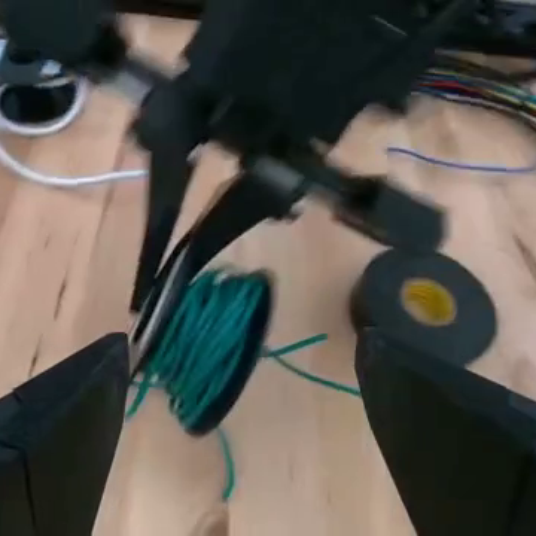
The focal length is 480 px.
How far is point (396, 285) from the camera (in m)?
0.27
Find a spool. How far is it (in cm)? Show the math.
Position in the image: (420, 297)
Opposite edges: (360, 279), (495, 326)
Apparent span = √((495 − 360)² + (326 − 279)²) = 143 px
True span ≈ 7.6 cm
Depth = focal length × true span ÷ apparent span = 480 × 7.6 ÷ 143 = 25.5 cm
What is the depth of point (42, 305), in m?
0.27
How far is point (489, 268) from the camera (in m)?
0.31
